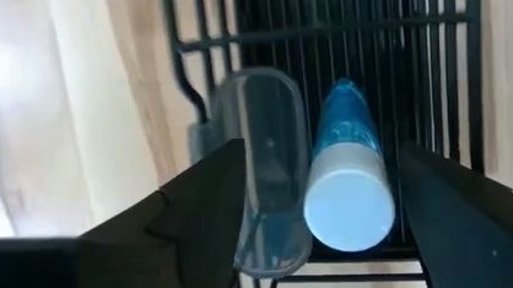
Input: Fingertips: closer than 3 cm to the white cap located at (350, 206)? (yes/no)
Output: yes
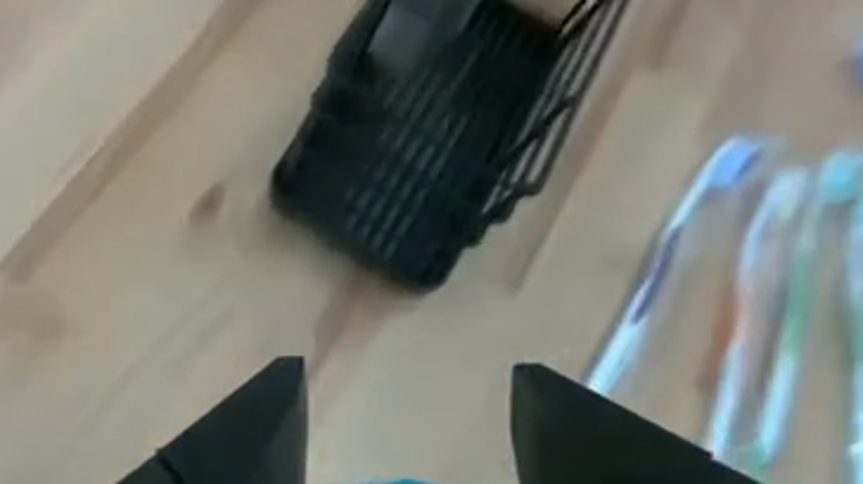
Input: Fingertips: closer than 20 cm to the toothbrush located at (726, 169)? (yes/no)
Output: no
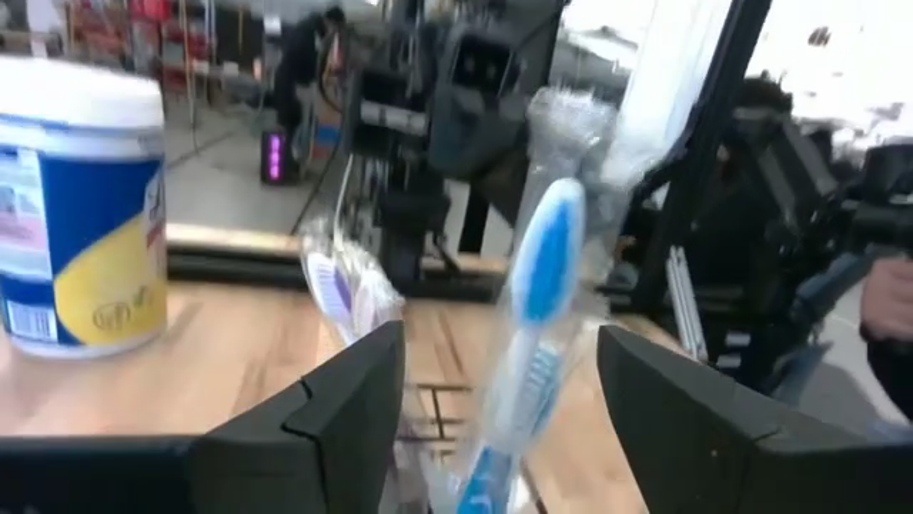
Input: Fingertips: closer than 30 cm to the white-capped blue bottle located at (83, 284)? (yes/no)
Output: no
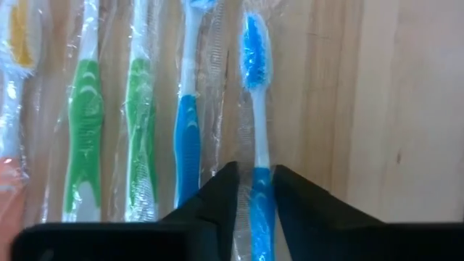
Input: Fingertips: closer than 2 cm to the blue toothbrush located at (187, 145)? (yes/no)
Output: no
